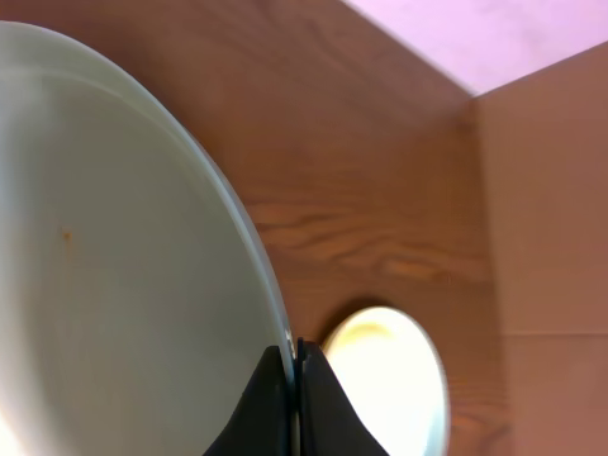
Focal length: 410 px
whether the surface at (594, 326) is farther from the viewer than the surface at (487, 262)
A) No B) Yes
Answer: A
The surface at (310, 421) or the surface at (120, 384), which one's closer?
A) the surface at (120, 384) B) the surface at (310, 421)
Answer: B
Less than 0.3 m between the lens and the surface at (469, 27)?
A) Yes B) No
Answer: B
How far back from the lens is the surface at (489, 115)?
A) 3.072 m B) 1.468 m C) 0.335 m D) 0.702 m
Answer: D
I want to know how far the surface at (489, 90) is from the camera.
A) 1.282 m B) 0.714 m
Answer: B
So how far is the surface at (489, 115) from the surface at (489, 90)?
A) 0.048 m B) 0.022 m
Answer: A
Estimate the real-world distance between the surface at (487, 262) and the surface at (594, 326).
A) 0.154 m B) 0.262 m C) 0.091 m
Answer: A
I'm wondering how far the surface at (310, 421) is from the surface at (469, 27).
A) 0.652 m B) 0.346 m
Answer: A
